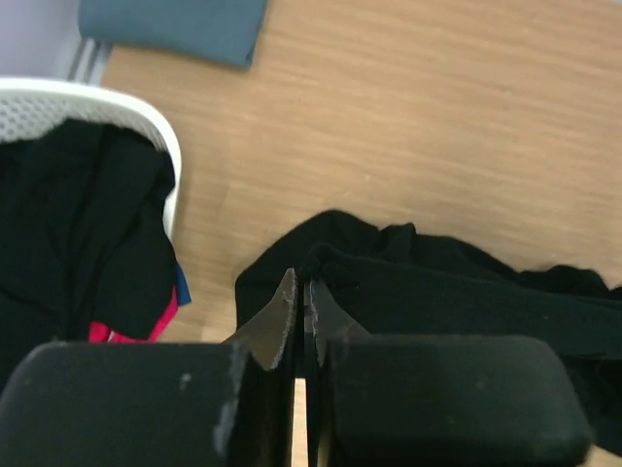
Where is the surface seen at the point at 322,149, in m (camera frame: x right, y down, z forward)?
(0.012, -0.102, 0.452)

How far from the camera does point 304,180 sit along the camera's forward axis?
44.5cm

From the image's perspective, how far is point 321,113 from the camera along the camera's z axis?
45.9 cm

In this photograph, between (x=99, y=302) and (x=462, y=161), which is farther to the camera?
(x=462, y=161)

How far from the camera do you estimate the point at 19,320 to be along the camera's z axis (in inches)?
12.49

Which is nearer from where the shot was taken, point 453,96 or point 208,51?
point 208,51

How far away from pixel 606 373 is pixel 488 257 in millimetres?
169

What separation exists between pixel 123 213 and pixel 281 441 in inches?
11.60

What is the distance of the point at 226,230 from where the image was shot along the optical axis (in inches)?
17.00

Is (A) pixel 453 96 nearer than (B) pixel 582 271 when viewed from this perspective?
No

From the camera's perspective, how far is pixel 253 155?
1.465ft

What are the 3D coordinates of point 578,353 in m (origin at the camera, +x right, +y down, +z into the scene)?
(0.238, 0.105, 0.337)

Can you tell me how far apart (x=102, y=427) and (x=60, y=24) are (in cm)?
59.1

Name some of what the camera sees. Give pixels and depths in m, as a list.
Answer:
- slate grey-blue t-shirt (176, 27): 0.422 m

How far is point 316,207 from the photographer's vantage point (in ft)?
1.447

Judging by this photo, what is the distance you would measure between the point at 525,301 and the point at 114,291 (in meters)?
0.342

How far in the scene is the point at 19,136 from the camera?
39.7 centimetres

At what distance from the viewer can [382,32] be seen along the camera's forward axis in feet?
1.574
